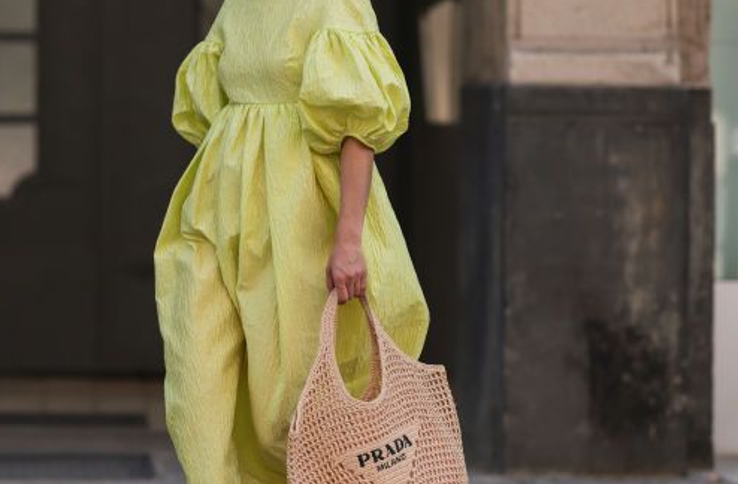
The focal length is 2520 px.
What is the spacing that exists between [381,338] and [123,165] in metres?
4.74

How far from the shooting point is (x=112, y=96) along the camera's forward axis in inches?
394

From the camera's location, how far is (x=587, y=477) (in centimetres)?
794

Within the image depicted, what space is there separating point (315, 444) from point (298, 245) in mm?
462

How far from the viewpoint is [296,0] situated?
5.50 metres

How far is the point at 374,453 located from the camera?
5.32 meters

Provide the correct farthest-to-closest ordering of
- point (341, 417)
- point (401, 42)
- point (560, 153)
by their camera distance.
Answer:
1. point (401, 42)
2. point (560, 153)
3. point (341, 417)

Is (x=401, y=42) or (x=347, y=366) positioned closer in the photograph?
(x=347, y=366)

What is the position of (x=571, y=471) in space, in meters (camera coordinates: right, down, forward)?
(0.63, 0.72, 7.94)

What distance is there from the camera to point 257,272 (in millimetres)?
5477

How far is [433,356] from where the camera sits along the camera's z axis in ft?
30.0

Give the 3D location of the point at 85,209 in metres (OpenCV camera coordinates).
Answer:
(-1.13, -0.13, 10.03)

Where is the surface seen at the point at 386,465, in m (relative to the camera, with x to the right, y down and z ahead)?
(0.04, 0.47, 5.34)

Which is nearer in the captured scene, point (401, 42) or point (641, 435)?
point (641, 435)

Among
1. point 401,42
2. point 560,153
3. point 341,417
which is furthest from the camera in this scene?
point 401,42

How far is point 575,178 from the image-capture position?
7880 millimetres

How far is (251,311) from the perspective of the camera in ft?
17.9

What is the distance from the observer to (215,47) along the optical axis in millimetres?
5724

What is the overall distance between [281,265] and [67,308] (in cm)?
468

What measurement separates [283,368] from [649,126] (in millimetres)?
2755

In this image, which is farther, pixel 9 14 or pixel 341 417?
pixel 9 14

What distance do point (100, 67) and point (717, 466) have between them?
3177mm

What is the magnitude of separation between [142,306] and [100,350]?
9.4 inches
